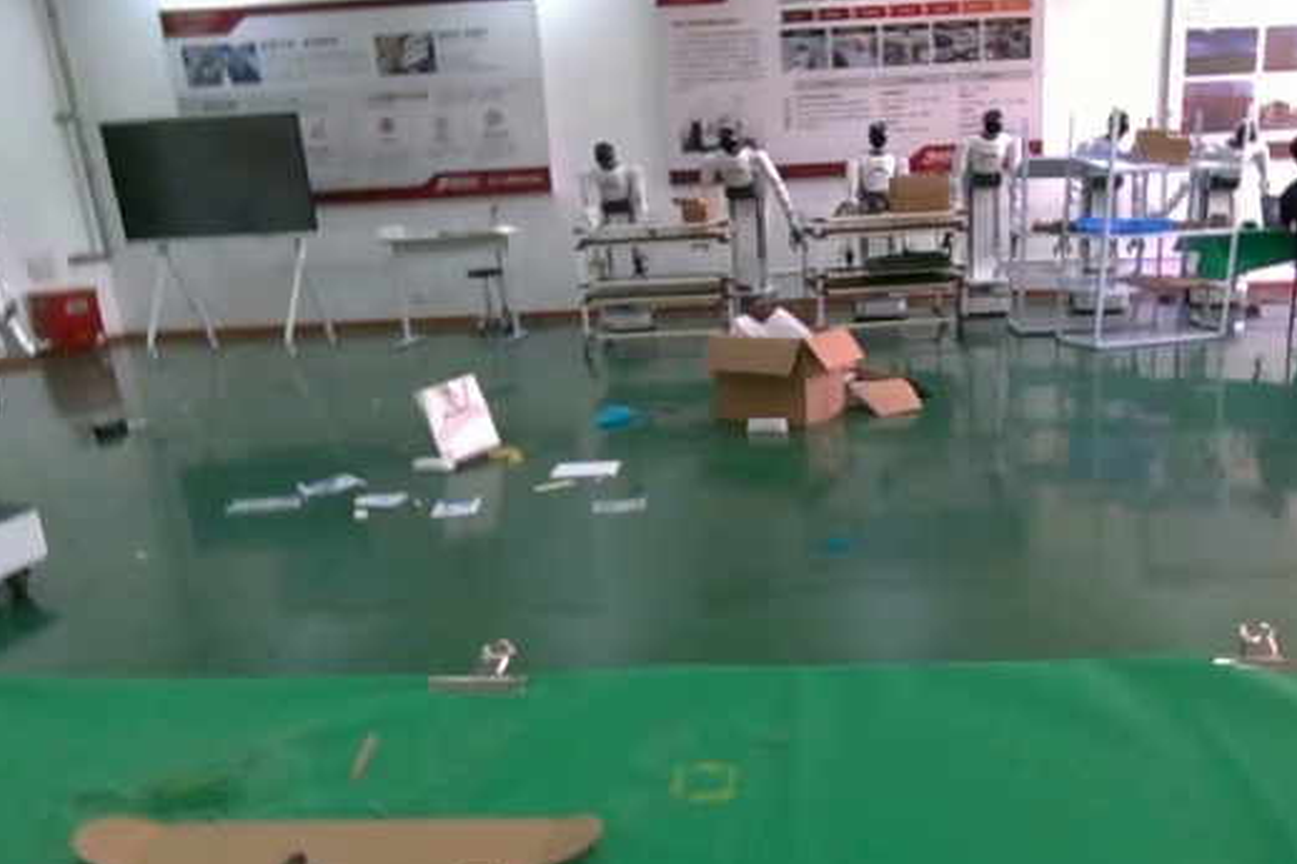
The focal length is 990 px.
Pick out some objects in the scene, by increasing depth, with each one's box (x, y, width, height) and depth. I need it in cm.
1. silver binder clip: [428, 639, 98, 52]; 80.2 cm
2. flattened brown cardboard: [709, 328, 152, 100]; 419.8 cm
3. flattened brown cardboard: [849, 378, 72, 40]; 454.9 cm
4. white metal rack: [576, 223, 160, 130]; 640.1 cm
5. humanoid robot: [951, 110, 71, 175]; 643.2 cm
6. flattened brown cardboard: [891, 173, 63, 40]; 644.6 cm
7. humanoid robot: [846, 123, 63, 90]; 650.5 cm
8. humanoid robot: [701, 125, 103, 166]; 656.3 cm
9. humanoid robot: [581, 143, 67, 132]; 673.0 cm
10. red box: [28, 288, 77, 65]; 718.7 cm
11. black display screen: [100, 113, 215, 127]; 725.6 cm

